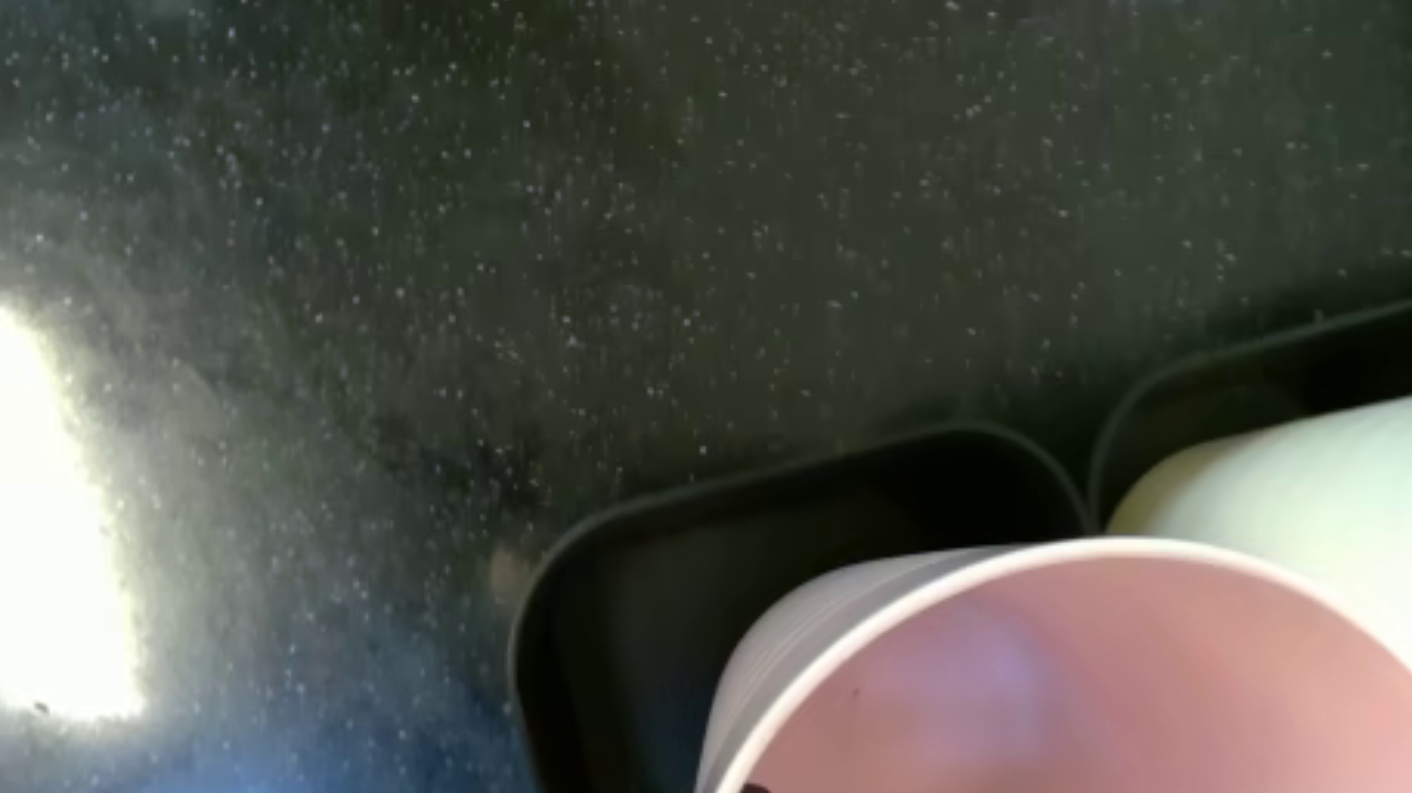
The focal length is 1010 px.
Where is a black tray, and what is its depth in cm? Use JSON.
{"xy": [658, 580], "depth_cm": 17.9}
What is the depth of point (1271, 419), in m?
0.199
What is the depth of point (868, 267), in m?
0.184
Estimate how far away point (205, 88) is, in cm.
16.1
